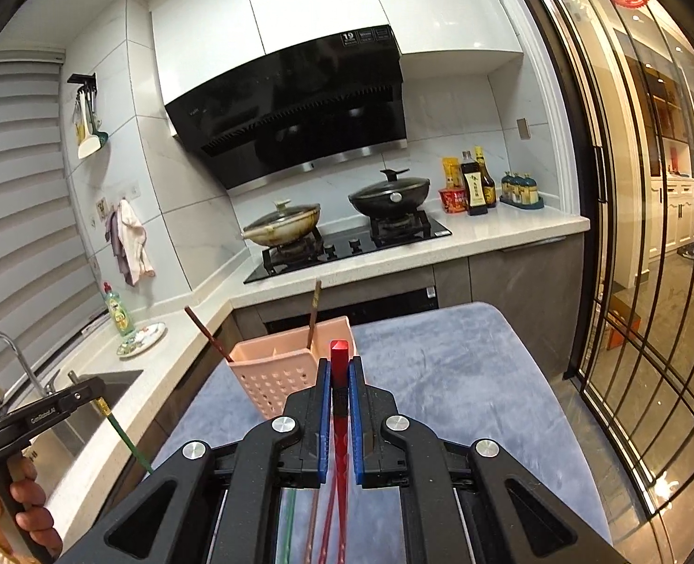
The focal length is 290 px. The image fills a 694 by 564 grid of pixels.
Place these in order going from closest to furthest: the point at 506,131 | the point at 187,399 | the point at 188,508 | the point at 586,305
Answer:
the point at 188,508, the point at 187,399, the point at 586,305, the point at 506,131

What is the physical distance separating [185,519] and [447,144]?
1496mm

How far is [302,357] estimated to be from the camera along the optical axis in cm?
36.6

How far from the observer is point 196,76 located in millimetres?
789

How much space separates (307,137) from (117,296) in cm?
102.3

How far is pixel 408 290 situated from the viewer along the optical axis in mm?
900

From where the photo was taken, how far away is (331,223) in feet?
4.61

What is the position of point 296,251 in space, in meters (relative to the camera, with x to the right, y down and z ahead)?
(-0.200, -0.124, 1.145)

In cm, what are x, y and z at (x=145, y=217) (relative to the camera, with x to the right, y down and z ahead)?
(-71.0, -24.0, 82.8)

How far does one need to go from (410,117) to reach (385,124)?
195 mm

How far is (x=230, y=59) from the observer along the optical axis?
0.77 m

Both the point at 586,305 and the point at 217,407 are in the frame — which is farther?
the point at 586,305

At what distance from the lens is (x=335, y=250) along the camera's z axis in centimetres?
107.6

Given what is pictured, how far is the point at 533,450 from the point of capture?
0.26m

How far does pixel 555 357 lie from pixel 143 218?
69.23 inches

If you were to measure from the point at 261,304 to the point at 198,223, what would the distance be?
0.47 m

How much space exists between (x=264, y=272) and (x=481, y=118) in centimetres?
126.6

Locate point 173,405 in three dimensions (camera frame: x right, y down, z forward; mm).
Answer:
(-411, 288, 552)

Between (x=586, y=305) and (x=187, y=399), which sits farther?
(x=586, y=305)

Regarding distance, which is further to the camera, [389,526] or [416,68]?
[416,68]

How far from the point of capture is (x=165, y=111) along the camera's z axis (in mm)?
858

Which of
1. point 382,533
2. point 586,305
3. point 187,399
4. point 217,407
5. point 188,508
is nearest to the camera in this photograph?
point 188,508

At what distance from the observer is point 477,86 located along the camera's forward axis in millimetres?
1106
